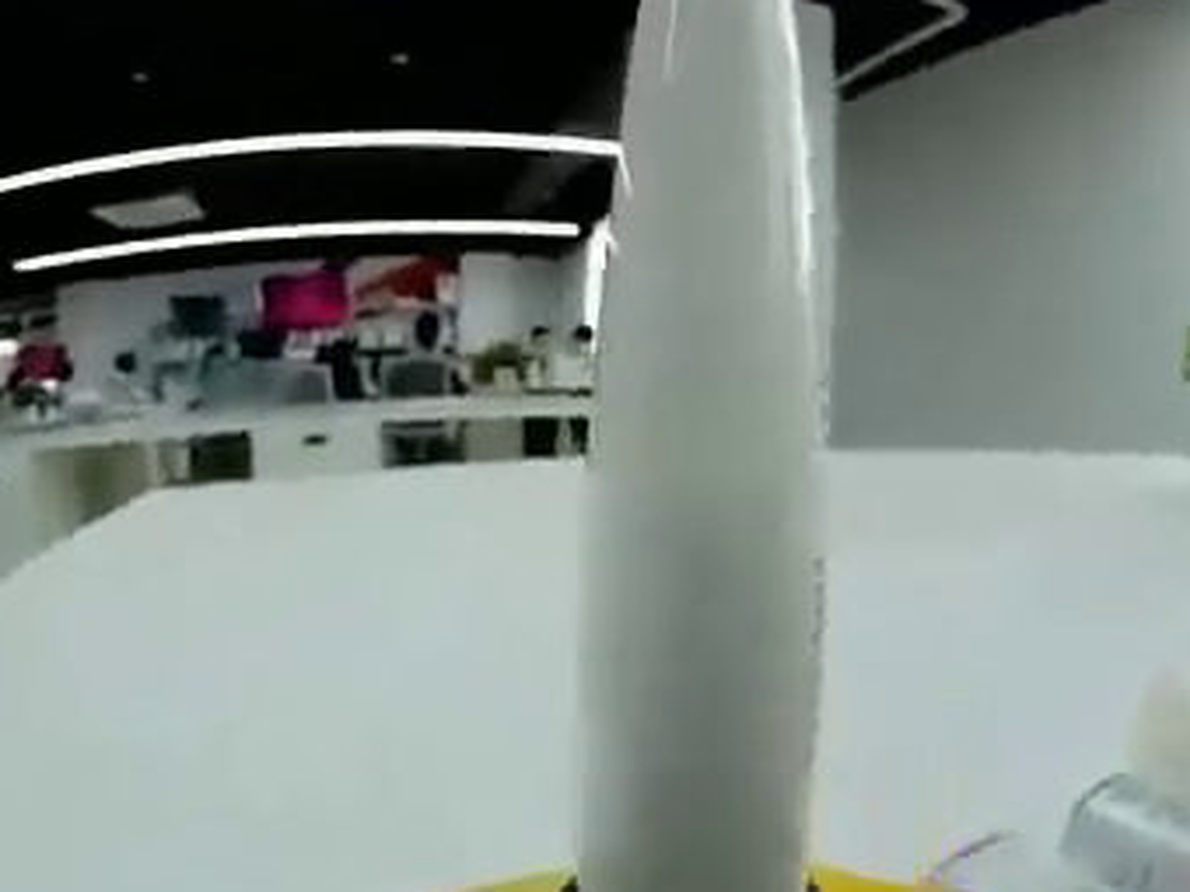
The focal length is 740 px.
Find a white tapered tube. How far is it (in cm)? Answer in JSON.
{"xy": [698, 641], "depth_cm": 8.0}
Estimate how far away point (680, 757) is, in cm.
8.0
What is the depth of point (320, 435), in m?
2.006
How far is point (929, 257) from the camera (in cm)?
328.2
